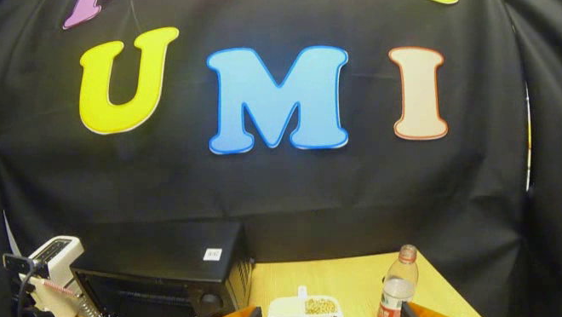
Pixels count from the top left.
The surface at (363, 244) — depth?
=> 73.1 centimeters
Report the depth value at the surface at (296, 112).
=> 67.1 centimeters
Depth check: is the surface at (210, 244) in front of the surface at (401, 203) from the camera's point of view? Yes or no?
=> Yes
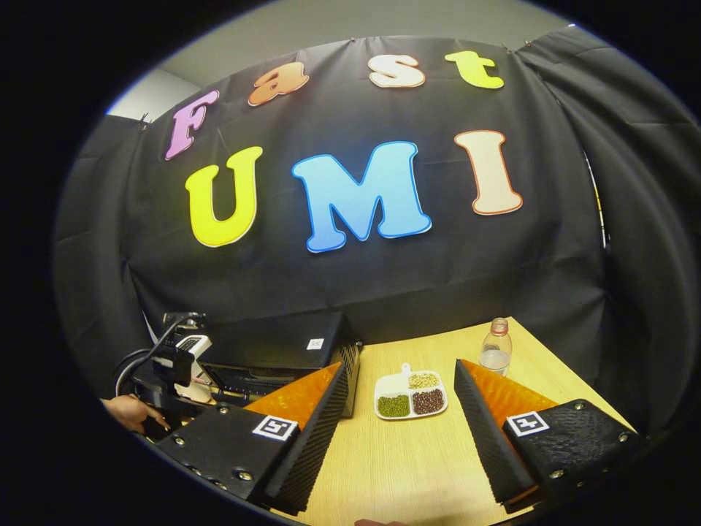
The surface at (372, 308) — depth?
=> 67.3 centimeters
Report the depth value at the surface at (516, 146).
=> 50.0 centimeters
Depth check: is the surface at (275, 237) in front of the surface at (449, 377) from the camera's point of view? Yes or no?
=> No
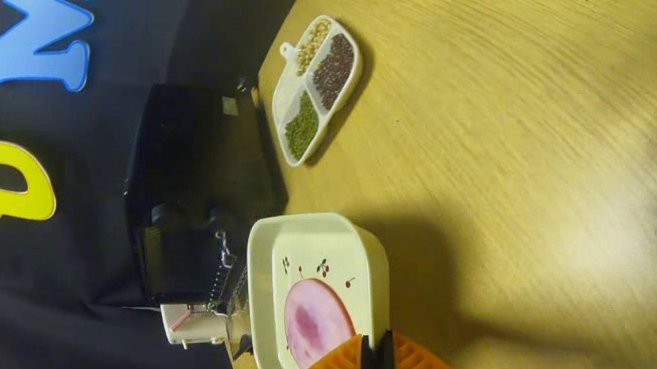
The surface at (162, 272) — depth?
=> 41.9 centimeters
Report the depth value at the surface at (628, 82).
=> 8.8 centimeters
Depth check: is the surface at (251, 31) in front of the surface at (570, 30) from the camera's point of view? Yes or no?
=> No
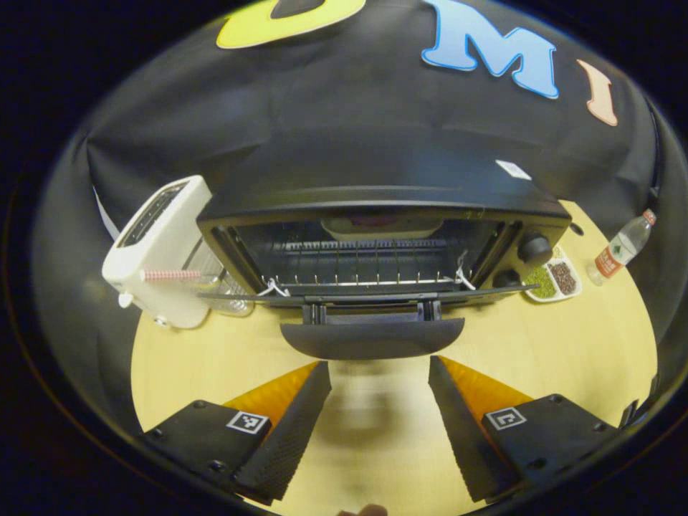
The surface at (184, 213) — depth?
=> 27.6 centimeters
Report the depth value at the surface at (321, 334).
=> 15.0 centimeters
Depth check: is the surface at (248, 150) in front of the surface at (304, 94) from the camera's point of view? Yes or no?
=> No
